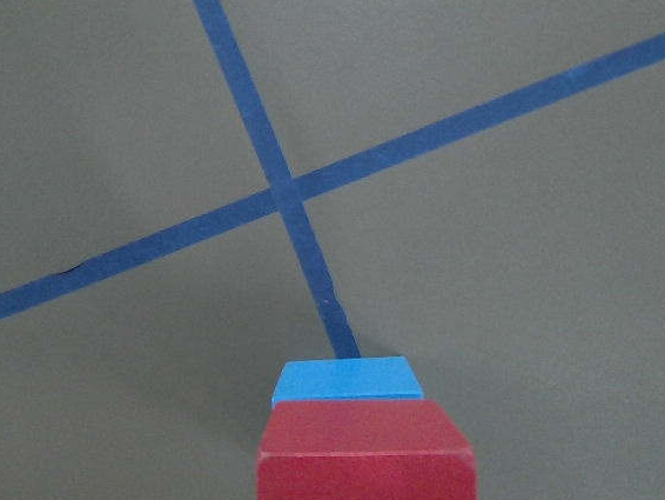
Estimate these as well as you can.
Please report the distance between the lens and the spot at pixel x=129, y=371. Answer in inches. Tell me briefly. Roughly 8.9 inches.
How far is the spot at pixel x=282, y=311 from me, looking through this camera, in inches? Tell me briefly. About 8.9 inches from the camera.
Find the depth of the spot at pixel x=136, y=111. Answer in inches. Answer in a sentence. That's 8.7 inches.
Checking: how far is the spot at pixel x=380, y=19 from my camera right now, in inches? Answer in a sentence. The depth is 8.7 inches.
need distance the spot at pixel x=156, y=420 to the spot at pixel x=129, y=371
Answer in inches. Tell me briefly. Just about 0.9 inches.
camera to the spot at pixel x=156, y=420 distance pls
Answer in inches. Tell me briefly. Roughly 8.9 inches from the viewpoint.
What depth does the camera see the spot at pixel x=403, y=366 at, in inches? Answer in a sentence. The spot at pixel x=403, y=366 sits about 8.1 inches away.
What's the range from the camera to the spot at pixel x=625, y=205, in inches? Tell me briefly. 8.8 inches or so.
